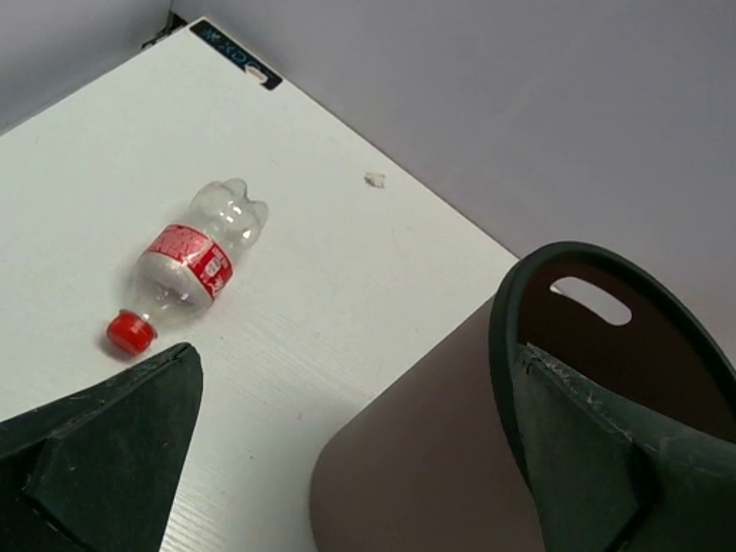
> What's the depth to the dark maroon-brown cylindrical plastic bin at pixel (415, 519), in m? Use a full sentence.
The distance between the lens and the dark maroon-brown cylindrical plastic bin at pixel (415, 519) is 0.293 m.
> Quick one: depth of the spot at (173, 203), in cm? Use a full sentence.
Looking through the camera, the spot at (173, 203) is about 49.6 cm away.
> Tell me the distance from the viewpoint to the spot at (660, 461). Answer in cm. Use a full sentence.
The estimated depth of the spot at (660, 461) from the camera is 7.2 cm.
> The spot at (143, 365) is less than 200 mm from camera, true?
yes
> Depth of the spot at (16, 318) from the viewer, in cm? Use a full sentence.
From the lens, the spot at (16, 318) is about 38.3 cm away.
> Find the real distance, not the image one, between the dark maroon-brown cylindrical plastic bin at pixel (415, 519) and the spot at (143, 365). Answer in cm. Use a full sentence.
The Euclidean distance from the dark maroon-brown cylindrical plastic bin at pixel (415, 519) to the spot at (143, 365) measures 21.5 cm.
